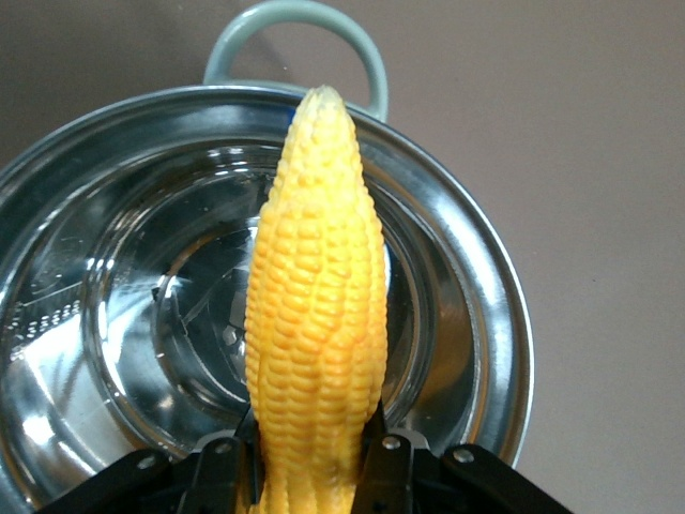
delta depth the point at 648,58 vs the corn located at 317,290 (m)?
0.184 m
